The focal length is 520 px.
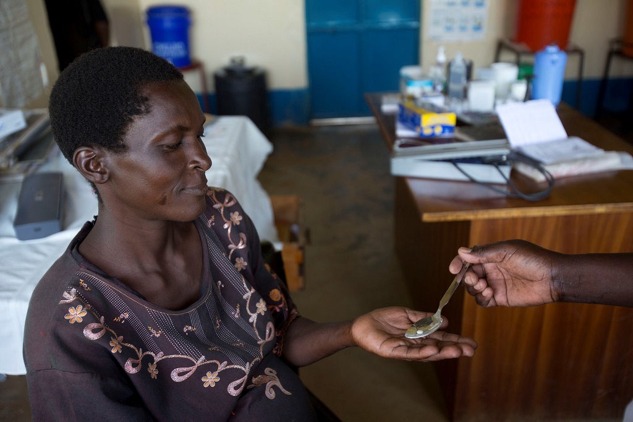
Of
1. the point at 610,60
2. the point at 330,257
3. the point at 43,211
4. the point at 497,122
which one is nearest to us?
the point at 43,211

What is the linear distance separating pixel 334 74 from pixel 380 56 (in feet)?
1.64

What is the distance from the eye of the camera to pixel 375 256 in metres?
3.08

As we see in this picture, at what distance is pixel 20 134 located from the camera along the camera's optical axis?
197cm

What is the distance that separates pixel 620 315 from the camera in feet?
5.60

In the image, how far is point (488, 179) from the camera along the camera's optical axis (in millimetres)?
1685

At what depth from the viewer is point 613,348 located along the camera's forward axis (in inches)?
69.4

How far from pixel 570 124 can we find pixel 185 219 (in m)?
1.88

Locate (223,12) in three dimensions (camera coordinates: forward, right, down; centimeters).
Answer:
(512, -92, -196)

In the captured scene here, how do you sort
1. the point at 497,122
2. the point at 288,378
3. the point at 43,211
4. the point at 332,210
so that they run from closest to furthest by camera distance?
the point at 288,378, the point at 43,211, the point at 497,122, the point at 332,210

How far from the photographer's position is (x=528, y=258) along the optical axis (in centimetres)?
118

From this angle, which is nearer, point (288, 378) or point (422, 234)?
point (288, 378)

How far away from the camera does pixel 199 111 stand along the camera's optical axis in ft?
3.34

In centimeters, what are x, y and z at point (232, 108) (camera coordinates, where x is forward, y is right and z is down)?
(488, -79, -96)

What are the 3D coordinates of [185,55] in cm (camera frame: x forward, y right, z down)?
(486, -123, -145)

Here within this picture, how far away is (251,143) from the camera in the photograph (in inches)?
108

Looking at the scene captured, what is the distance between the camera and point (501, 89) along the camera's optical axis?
99.5 inches

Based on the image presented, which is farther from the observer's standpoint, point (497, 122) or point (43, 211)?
point (497, 122)

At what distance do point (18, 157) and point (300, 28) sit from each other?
375 centimetres

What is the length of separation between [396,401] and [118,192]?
1.48 meters

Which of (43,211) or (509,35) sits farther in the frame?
(509,35)

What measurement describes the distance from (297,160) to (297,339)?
11.5ft

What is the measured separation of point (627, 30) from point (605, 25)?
1.62 ft
